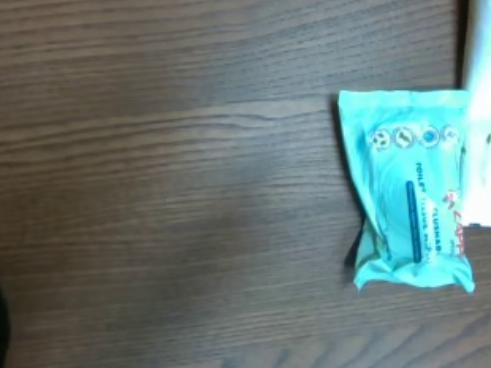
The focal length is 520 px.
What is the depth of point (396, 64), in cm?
34.8
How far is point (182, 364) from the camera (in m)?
0.327
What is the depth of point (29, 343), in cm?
31.7
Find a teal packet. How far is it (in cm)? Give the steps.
Position in the image: (403, 126)
Edges: (403, 92), (409, 284)
Apparent size = sqrt((409 - 403)**2 + (284 - 92)**2) = 192 px
Actual size ~ 12.0 cm
Depth = focal length * actual size / apparent size = 520 * 12.0 / 192 = 32.5 cm
